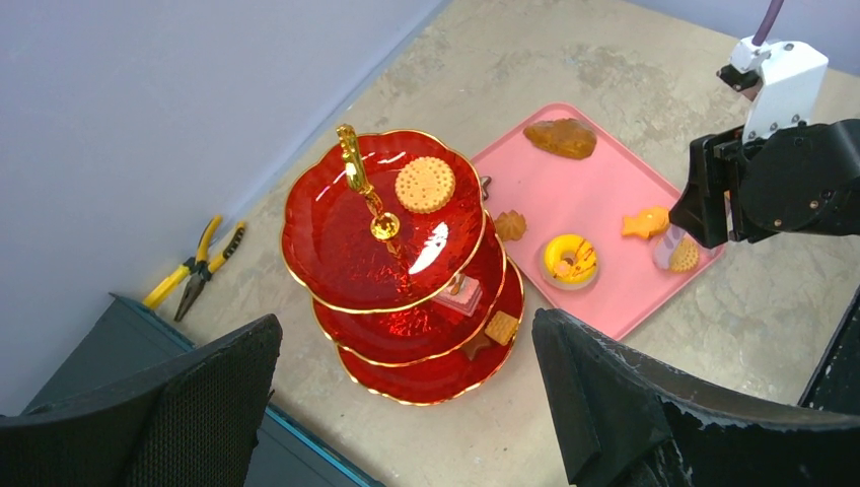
the glossy red stand at 325,223 offset from the jaw tips along pointing direction: 16.7 cm.
required lateral move for the glossy red stand at 325,223: Left.
